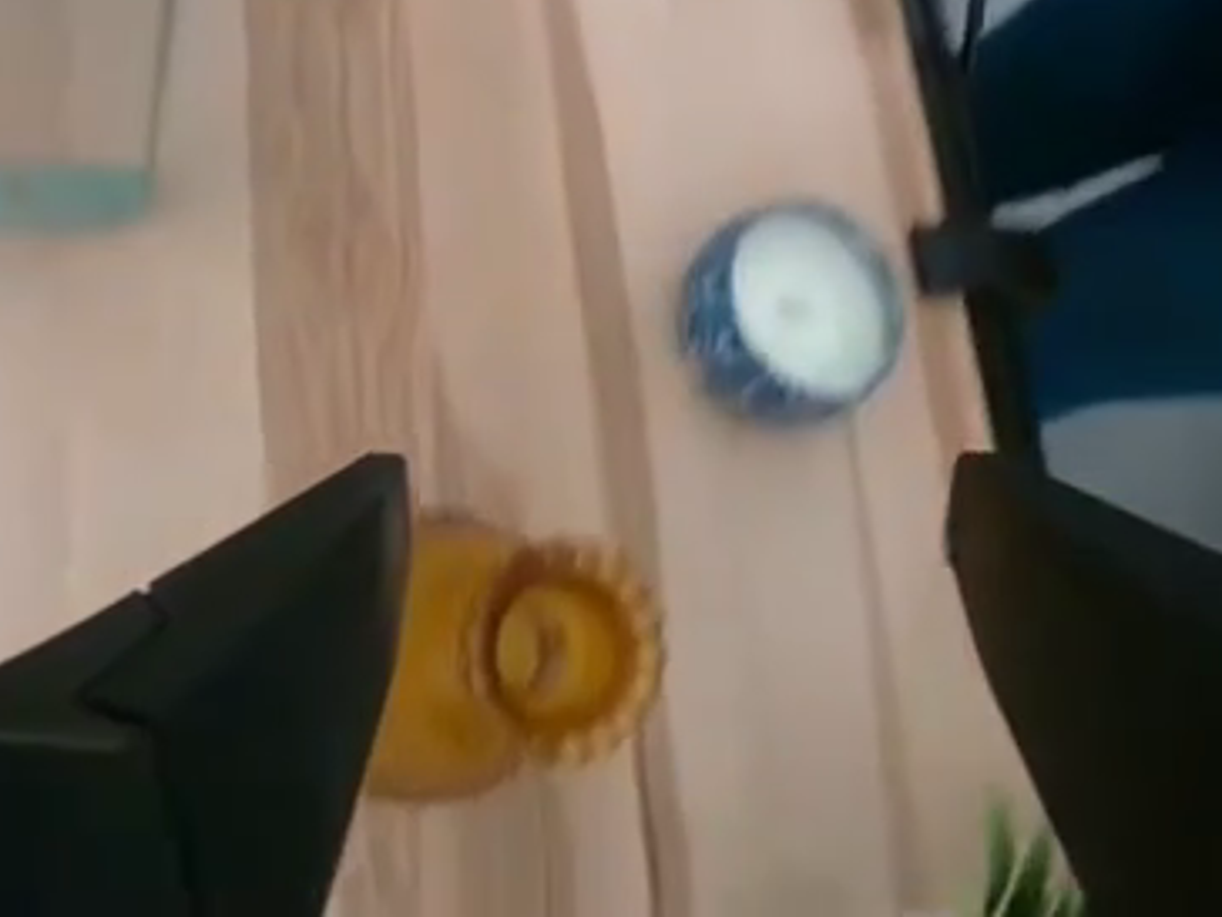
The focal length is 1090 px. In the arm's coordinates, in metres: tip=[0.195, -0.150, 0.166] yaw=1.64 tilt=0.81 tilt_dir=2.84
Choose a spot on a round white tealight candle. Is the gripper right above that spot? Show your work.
Round white tealight candle: at (807, 293)
Where the gripper would land: (359, 672)
Offset right in the picture ≈ 0.123 m
Offset up in the picture ≈ 0.113 m
Picture right, in the arm's axes = (cos(yaw), sin(yaw)) = (cos(1.64), sin(1.64)) = (-0.069, 0.998)
Picture up, in the arm's axes = (-sin(yaw), cos(yaw)) = (-0.998, -0.069)
Move = offset right × picture right + offset up × picture up = 0.123 × (-0.069, 0.998) + 0.113 × (-0.998, -0.069) = (-0.121, 0.115) m
Goal = tip + move = (0.195, -0.150) + (-0.121, 0.115) = (0.074, -0.035) m
Distance to move = √((-0.121)² + 0.115²) = 0.167 m
Lined up (within 0.02 m)? 0.167 ≥ 0.02, so no
